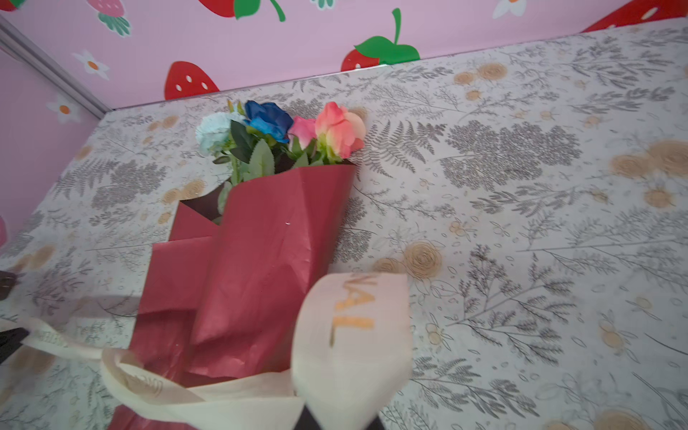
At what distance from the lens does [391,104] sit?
385mm

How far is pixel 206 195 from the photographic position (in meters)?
0.38

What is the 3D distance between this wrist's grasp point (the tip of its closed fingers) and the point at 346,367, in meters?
0.02

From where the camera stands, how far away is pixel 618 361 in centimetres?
19.2

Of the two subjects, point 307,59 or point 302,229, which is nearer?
point 302,229

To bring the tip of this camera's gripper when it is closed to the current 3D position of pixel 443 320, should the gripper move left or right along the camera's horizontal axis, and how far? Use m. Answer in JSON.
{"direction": "right", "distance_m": 0.101}

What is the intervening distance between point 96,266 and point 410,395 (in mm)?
469

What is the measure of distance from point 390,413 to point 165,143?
0.56 meters

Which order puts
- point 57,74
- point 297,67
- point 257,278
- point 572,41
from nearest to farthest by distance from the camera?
point 257,278, point 572,41, point 297,67, point 57,74

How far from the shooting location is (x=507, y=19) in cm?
38.4

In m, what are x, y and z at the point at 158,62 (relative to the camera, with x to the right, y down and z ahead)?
(-0.388, -0.293, 0.516)

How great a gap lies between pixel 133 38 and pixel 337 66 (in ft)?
1.35

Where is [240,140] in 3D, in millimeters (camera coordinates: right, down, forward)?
(-139, -89, 338)

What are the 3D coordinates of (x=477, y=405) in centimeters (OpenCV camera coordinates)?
(11.4, 15.3, 19.9)

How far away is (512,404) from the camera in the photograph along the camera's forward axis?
0.20 m

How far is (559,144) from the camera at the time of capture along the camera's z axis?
28.9 cm

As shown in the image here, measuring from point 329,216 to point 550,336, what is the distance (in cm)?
22.0

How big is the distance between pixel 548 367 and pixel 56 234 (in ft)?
2.35

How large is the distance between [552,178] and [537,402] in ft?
0.69

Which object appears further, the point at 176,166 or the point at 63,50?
the point at 63,50

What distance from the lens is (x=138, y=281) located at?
341mm

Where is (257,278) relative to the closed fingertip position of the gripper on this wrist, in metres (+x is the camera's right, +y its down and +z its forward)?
(-0.076, 0.010, 0.131)

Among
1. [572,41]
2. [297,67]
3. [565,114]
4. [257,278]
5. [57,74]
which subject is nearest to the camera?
[257,278]

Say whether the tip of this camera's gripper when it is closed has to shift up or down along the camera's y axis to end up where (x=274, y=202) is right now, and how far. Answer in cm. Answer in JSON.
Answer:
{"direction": "up", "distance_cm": 5.7}

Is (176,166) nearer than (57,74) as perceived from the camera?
Yes

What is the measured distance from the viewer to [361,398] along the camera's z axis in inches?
2.47

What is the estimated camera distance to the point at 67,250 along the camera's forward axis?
1.320 feet
